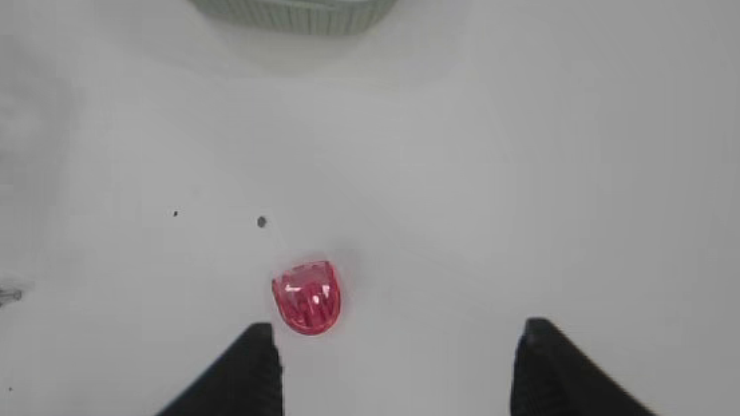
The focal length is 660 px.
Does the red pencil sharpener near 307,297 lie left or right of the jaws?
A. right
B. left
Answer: B. left
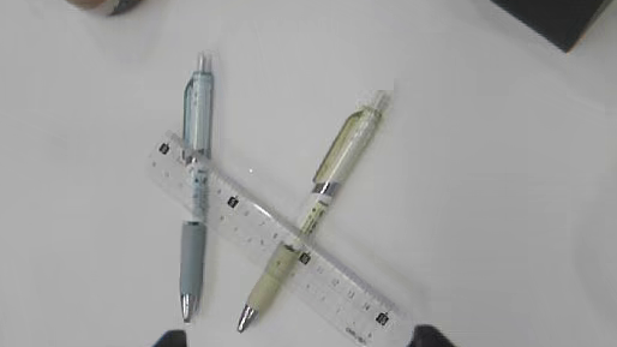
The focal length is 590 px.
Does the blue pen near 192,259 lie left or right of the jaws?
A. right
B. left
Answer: B. left
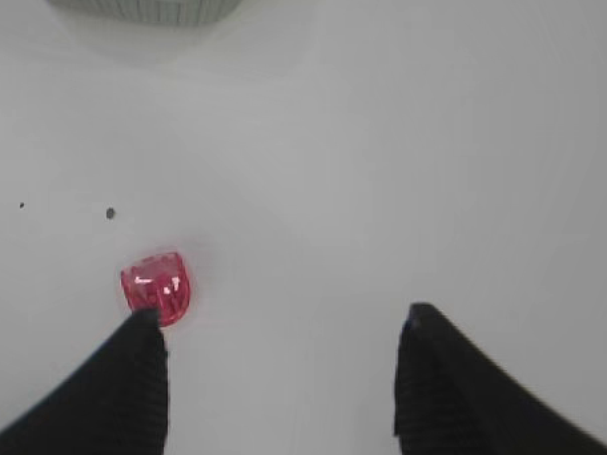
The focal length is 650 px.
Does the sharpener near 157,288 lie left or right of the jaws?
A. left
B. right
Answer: A. left
